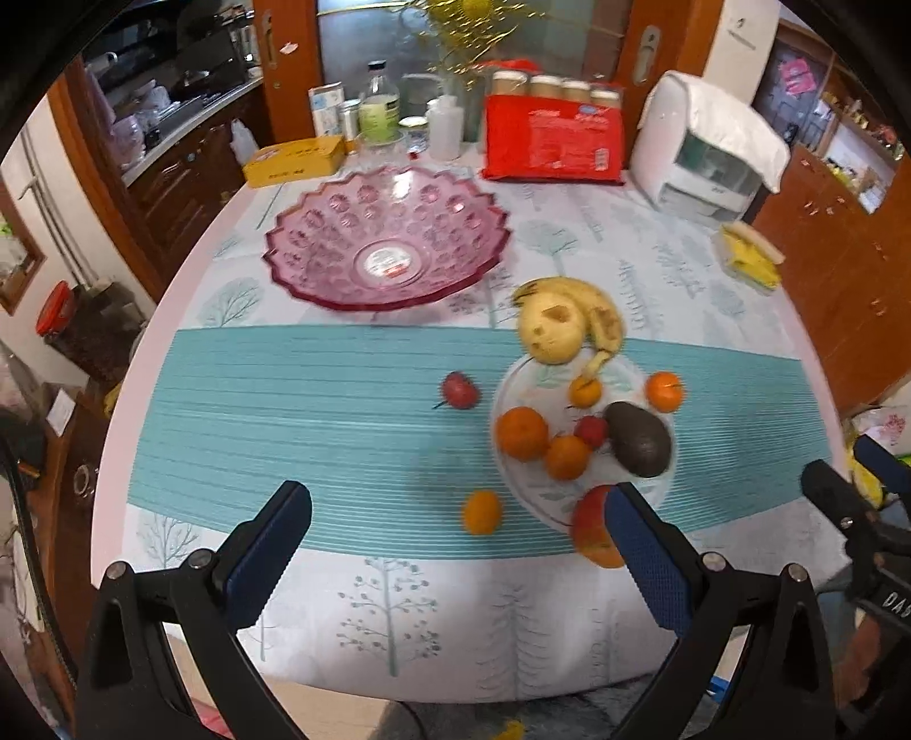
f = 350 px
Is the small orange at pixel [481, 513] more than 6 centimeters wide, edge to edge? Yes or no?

No

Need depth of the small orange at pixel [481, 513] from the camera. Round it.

About 0.26 meters

